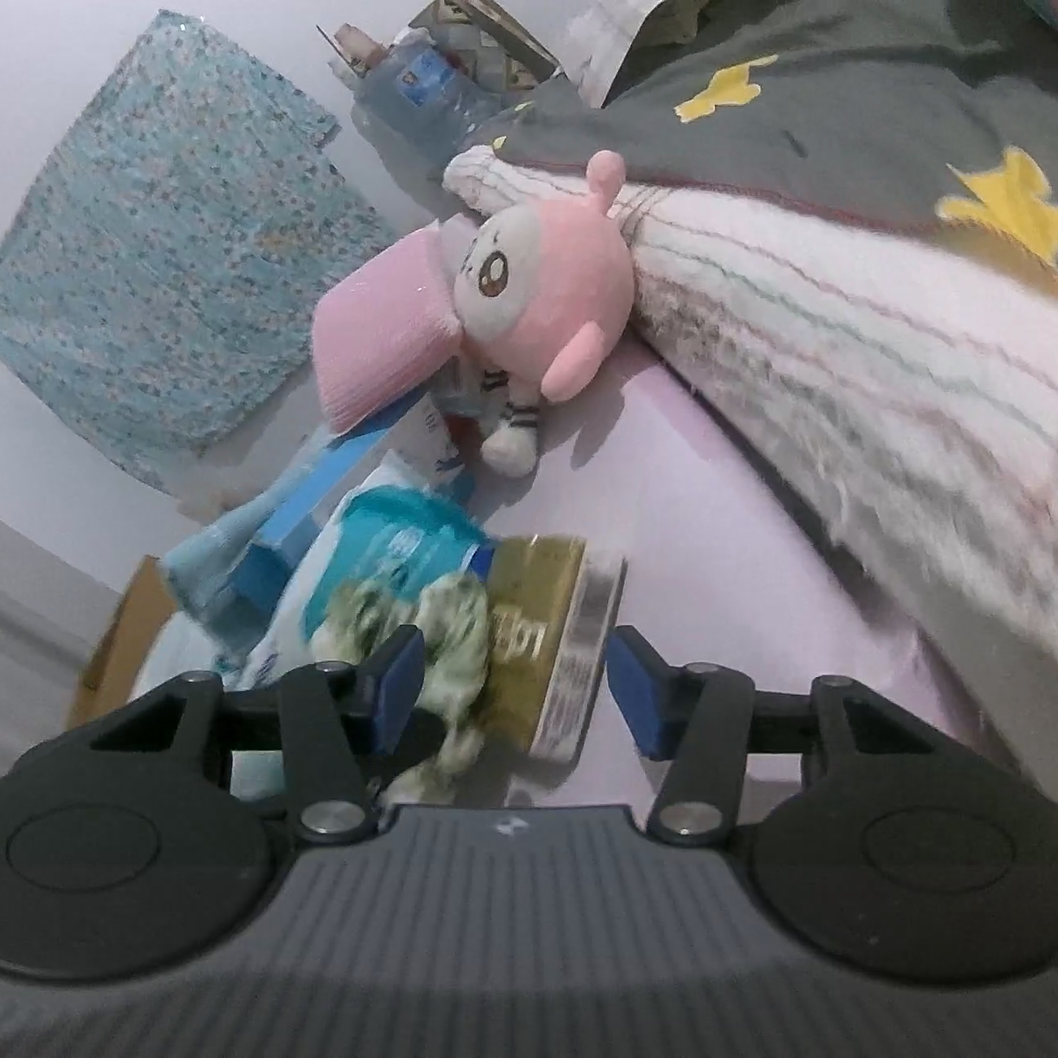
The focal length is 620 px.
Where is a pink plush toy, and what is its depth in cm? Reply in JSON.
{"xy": [545, 277], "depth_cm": 23.3}
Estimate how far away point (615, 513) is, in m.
0.229
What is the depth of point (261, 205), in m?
1.606
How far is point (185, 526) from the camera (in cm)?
198.8
